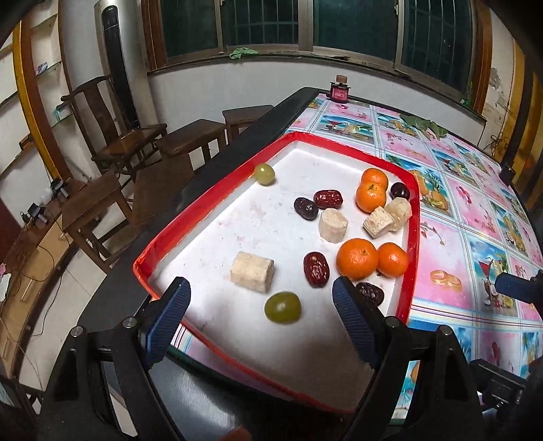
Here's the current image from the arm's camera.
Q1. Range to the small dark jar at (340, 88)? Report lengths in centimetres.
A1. 50.7 cm.

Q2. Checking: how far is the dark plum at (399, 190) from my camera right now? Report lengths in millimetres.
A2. 222 mm.

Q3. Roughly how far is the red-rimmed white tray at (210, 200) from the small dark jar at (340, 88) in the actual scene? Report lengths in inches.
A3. 22.3 in.

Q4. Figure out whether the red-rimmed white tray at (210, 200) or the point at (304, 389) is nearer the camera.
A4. The point at (304, 389).

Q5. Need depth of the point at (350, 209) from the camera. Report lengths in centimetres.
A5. 22.5 cm.

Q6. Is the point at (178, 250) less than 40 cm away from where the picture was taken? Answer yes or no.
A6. Yes.

